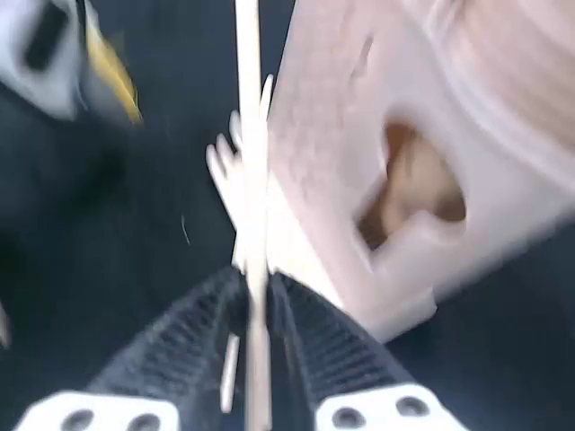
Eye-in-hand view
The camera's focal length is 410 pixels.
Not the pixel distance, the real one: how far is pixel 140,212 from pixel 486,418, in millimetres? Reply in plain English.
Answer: The distance separating pixel 140,212 and pixel 486,418 is roughly 225 millimetres.
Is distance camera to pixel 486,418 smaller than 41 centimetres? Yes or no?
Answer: yes
